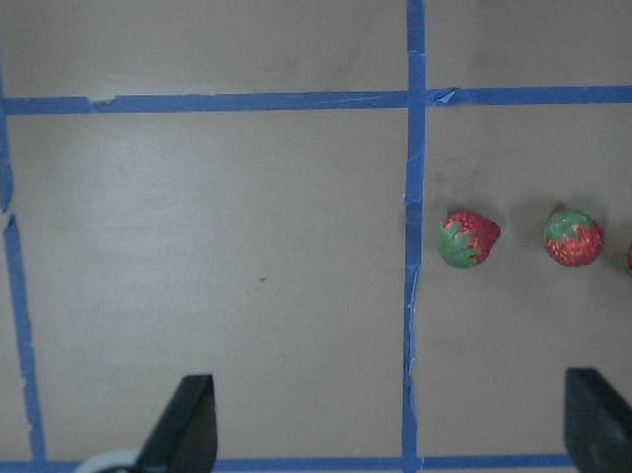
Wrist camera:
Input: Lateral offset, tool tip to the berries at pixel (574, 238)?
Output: 114 mm right
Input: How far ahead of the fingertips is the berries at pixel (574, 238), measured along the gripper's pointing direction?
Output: 161 mm
